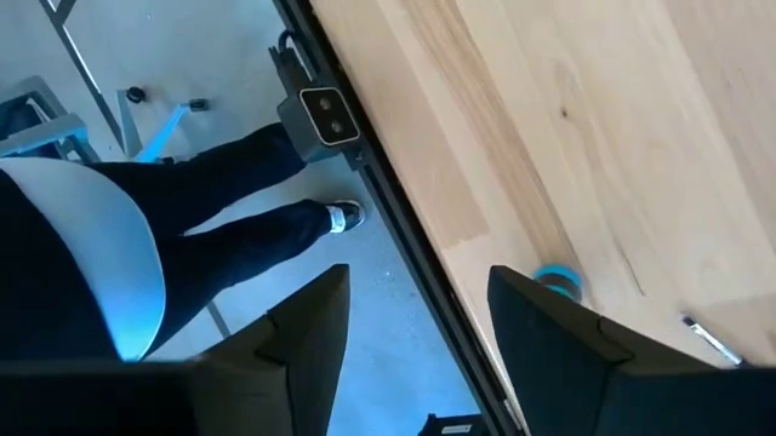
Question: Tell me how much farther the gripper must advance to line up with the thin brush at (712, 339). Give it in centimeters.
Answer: 10.1

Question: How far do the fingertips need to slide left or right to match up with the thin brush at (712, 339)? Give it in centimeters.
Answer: right by 18.9

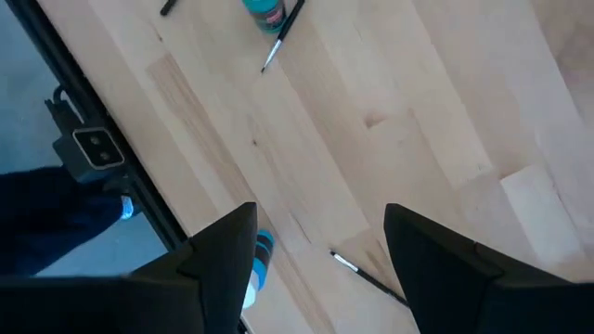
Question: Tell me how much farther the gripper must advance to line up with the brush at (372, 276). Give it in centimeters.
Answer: 17.8

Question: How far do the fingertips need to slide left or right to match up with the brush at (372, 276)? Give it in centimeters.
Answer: right by 7.6

